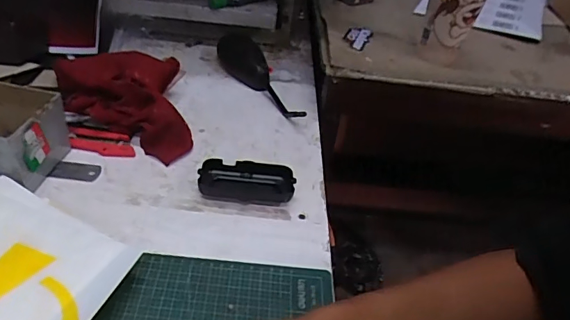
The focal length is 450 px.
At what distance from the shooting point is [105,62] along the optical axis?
66.0 cm

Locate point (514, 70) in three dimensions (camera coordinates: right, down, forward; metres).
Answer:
(0.348, -0.137, 0.718)

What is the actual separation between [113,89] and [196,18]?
1.043 feet

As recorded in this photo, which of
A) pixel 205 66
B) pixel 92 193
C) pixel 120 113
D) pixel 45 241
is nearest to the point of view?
pixel 45 241

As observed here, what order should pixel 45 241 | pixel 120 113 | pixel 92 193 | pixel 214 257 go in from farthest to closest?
pixel 120 113 → pixel 92 193 → pixel 214 257 → pixel 45 241

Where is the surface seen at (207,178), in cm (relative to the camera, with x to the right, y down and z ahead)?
(-9.5, 2.2, 54.4)

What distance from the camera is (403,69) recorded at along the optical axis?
26.23 inches

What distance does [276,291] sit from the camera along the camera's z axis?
445mm

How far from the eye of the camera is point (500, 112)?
686 millimetres

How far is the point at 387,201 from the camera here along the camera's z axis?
1211mm

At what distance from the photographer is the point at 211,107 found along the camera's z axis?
2.299 feet

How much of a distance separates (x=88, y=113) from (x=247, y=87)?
280 millimetres

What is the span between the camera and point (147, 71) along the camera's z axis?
64.8 cm

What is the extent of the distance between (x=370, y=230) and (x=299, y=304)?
1199mm

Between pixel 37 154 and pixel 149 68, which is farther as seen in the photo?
pixel 149 68

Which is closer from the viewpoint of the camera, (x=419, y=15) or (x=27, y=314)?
(x=27, y=314)

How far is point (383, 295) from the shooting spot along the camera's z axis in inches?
14.60

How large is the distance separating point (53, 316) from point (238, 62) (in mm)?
571

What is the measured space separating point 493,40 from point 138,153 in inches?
24.11

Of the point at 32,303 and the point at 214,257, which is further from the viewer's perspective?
the point at 214,257

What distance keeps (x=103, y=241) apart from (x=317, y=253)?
0.728 feet

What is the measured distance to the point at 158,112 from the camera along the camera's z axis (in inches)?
23.42

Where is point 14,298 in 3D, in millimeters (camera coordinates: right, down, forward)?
(-230, 118, 371)
